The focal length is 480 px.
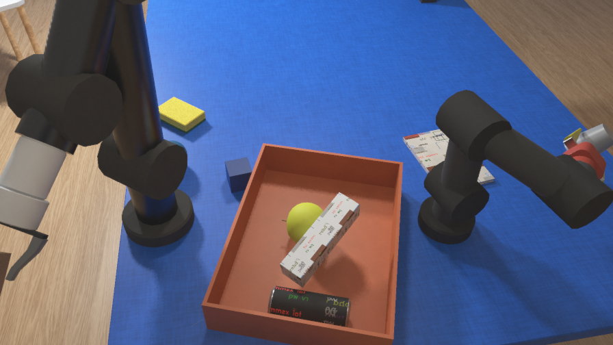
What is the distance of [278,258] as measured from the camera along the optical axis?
35.94 inches

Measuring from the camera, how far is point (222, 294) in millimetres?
850

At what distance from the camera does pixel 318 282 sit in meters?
0.877

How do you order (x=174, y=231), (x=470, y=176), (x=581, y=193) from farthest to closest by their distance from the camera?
1. (x=174, y=231)
2. (x=470, y=176)
3. (x=581, y=193)

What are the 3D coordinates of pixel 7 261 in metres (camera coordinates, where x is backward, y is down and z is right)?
(-0.665, 0.123, -0.411)

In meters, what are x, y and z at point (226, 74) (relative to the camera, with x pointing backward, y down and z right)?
(-1.370, -0.279, -0.228)

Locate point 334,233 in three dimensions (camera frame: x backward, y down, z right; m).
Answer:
(-0.838, 0.106, 0.048)

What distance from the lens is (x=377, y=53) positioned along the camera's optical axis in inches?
58.03

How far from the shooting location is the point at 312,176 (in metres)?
1.075

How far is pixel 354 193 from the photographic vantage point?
1041 mm

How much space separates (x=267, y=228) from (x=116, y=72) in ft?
1.371

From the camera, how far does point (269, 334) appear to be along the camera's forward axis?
0.783 meters

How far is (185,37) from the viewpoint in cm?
151.4

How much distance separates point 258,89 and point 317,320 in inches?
28.64

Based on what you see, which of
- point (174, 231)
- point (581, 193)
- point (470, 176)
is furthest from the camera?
point (174, 231)

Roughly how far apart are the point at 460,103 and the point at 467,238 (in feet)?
0.997

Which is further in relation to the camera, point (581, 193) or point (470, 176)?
point (470, 176)

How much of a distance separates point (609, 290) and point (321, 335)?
54.8cm

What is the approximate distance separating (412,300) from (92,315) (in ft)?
3.520

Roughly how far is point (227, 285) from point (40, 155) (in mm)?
381

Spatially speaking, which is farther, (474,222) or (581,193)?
(474,222)

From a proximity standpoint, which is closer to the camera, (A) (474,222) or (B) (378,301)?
(B) (378,301)

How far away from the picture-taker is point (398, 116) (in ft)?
4.099
